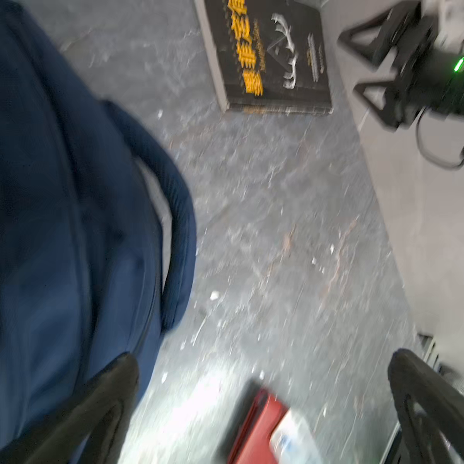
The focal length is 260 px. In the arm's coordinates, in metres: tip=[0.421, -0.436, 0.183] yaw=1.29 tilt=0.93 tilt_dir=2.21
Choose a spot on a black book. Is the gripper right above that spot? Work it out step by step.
Black book: at (264, 45)
Spot straight below the gripper: (151, 330)
Gap right in the image ≈ 0.118 m
Gap up in the image ≈ 0.319 m
Image right, in the arm's axes = (cos(yaw), sin(yaw)) = (cos(1.29), sin(1.29)) = (0.277, 0.961)
Image up, in the arm's axes = (-sin(yaw), cos(yaw)) = (-0.961, 0.277)
Move = gap right * image right + gap up * image up = 0.118 * (0.277, 0.961) + 0.319 * (-0.961, 0.277) = (-0.274, 0.202) m
Goal = tip + move = (0.421, -0.436) + (-0.274, 0.202) = (0.147, -0.234) m
Length of the move = sqrt((-0.274)^2 + 0.202^2) = 0.340 m
Lined up (within 0.02 m)? 0.340 >= 0.02, so no
